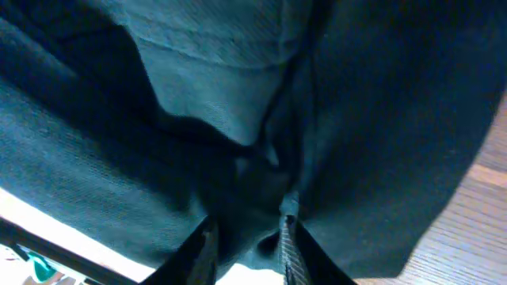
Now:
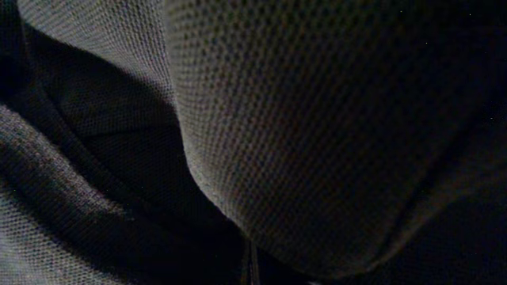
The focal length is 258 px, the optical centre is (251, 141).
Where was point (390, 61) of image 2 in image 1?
out of view
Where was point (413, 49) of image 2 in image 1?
out of view
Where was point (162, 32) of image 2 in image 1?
out of view
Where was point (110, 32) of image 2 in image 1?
out of view
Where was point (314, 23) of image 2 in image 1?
out of view
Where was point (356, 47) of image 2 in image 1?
out of view
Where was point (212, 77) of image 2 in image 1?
out of view
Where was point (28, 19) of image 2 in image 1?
out of view
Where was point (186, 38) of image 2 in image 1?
out of view
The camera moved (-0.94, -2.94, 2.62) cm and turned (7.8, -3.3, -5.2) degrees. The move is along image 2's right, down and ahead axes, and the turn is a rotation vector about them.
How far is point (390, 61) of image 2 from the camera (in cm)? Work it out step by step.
Same point in image 1: out of view, so can't triangulate
Depth by eye ≈ 5.0 cm
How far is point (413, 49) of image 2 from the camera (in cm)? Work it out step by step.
Same point in image 1: out of view, so can't triangulate
Depth by eye ≈ 4.8 cm
